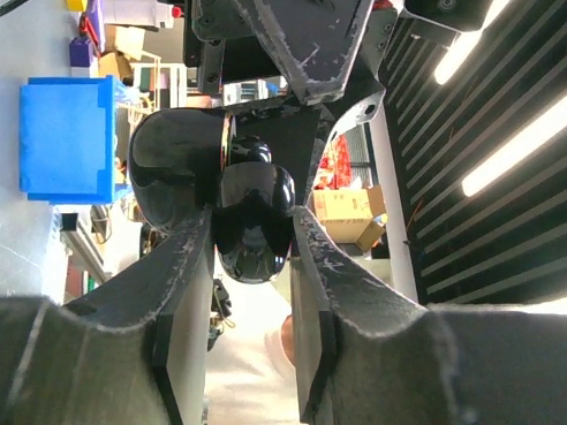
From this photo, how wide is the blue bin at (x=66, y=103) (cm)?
11.4 centimetres
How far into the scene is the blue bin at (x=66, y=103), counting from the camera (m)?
0.591 metres
